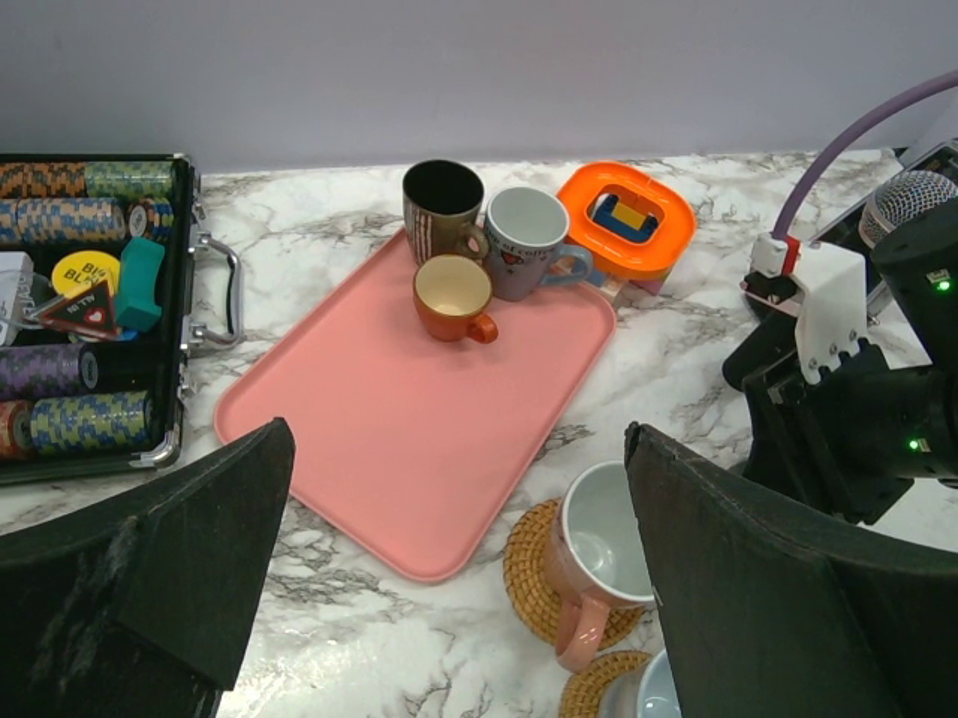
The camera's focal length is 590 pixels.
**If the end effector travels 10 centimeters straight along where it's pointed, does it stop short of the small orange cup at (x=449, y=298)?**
yes

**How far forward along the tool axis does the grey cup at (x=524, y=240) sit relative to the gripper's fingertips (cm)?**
approx. 31.3 centimeters

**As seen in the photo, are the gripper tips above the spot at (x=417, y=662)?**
yes

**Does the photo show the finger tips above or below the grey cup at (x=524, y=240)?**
below

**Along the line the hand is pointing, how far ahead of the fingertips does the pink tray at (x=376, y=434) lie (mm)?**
approx. 169 millimeters

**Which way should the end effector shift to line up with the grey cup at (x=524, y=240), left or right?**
right

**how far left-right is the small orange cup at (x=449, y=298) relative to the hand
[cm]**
2.0 centimeters left

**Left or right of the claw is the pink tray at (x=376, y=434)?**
left

